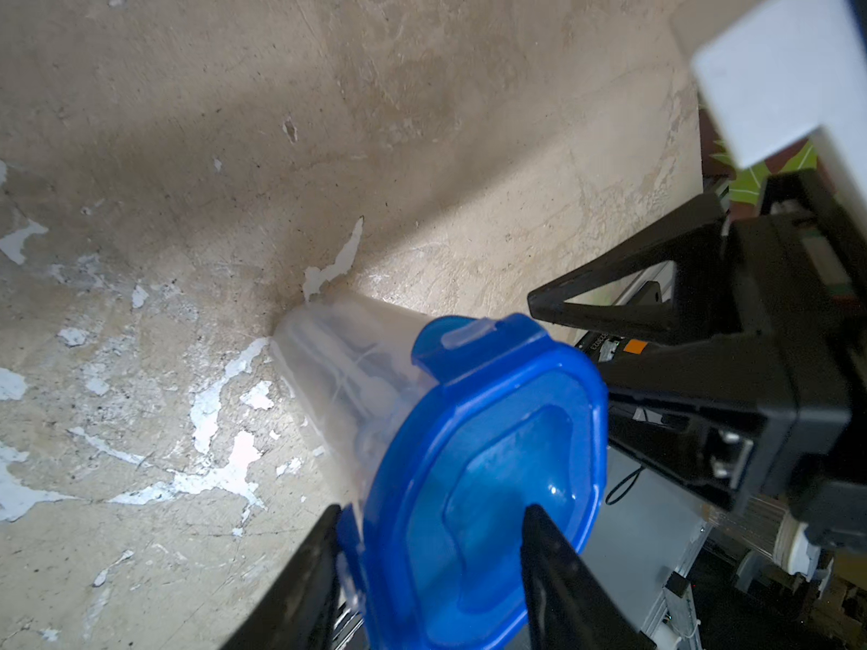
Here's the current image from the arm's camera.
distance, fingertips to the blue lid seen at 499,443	3 cm
